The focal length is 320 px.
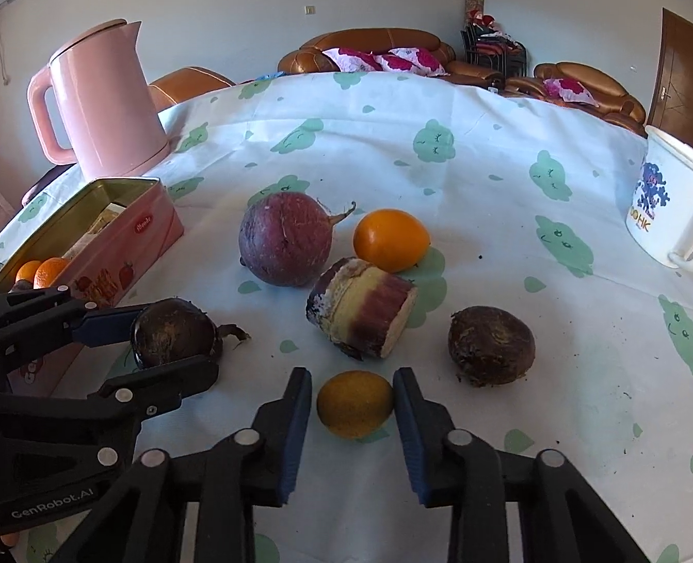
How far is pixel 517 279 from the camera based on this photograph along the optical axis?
0.163 m

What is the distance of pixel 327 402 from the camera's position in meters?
0.103

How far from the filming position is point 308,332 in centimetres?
15.1

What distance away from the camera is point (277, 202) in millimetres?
151

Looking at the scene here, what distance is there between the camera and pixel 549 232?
19.1cm

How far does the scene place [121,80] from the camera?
25.8 centimetres

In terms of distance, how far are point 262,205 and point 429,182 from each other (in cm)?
14.2

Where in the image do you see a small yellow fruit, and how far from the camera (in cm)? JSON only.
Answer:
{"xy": [355, 404], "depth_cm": 10.1}

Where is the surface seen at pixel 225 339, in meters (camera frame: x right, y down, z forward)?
(-0.061, 0.029, 0.151)

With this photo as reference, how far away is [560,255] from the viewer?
17.5cm

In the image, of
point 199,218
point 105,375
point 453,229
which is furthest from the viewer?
point 199,218

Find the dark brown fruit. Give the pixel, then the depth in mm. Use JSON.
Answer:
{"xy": [173, 332], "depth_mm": 126}

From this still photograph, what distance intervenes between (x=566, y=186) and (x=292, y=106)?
318 millimetres

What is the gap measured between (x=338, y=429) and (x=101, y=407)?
0.279ft

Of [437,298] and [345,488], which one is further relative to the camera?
[437,298]

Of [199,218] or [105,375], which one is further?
[199,218]

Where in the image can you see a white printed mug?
(671, 213)

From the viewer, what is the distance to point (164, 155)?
14.50 inches

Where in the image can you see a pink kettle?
(98,100)

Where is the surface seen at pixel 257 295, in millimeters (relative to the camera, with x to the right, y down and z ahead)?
(-49, 8, 171)

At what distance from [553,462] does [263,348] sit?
5.07 inches
